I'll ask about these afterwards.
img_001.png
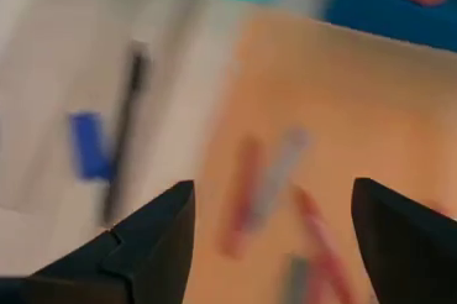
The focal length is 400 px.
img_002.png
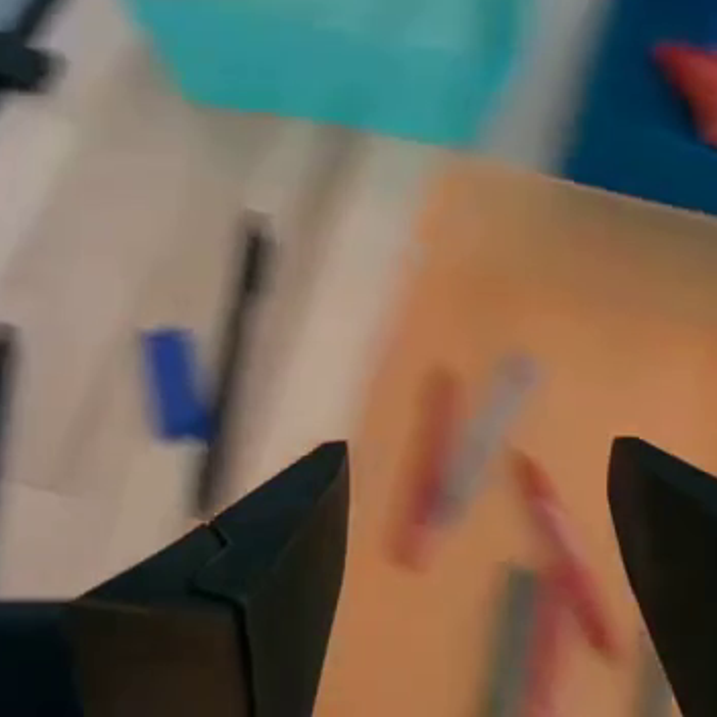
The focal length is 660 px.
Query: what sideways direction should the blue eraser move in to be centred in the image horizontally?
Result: right
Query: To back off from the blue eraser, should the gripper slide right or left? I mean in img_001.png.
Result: right
